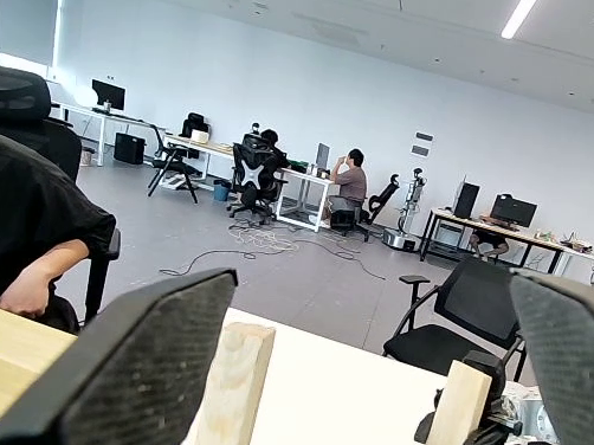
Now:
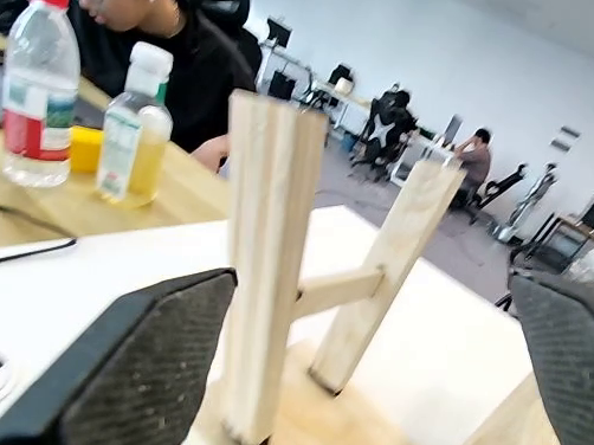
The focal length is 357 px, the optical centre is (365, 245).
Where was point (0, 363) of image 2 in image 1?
out of view
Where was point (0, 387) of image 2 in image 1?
out of view
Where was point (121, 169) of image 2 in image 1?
out of view
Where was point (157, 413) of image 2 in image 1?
on the gripper
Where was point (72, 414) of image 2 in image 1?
on the gripper
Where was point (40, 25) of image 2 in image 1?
out of view
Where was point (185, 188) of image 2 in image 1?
out of view
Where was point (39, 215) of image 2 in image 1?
out of view
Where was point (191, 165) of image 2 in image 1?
out of view
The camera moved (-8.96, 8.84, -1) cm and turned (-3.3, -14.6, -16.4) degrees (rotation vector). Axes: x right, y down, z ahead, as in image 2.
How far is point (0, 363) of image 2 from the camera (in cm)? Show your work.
In image 1: out of view, so can't triangulate
Depth by eye ≈ 24.4 cm
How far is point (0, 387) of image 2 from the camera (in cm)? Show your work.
In image 1: out of view, so can't triangulate
Depth by eye ≈ 23.1 cm
